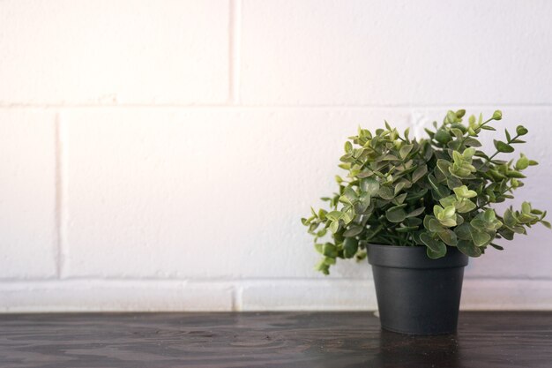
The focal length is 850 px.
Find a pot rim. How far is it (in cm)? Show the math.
Pixel: (413, 257)
Endpoints: (368, 254), (467, 260)
Span in pixels = sqrt((467 - 368)**2 + (260 - 254)**2) = 99 px
Physical span ~ 10.2 cm
Depth = focal length * physical span / span in pixels = 850 * 10.2 / 99 = 87.6 cm
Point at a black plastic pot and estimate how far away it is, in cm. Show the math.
Pixel: (417, 289)
Endpoints: (368, 250), (457, 319)
Span in pixels = sqrt((457 - 368)**2 + (319 - 250)**2) = 113 px
Physical span ~ 11.7 cm
Depth = focal length * physical span / span in pixels = 850 * 11.7 / 113 = 88.0 cm
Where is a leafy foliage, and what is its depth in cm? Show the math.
Pixel: (423, 191)
Endpoints: (302, 220), (536, 163)
Span in pixels = sqrt((536 - 302)**2 + (220 - 163)**2) = 241 px
Physical span ~ 24.7 cm
Depth = focal length * physical span / span in pixels = 850 * 24.7 / 241 = 87.1 cm
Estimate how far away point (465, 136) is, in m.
0.896
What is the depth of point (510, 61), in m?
1.034
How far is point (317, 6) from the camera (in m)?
1.029
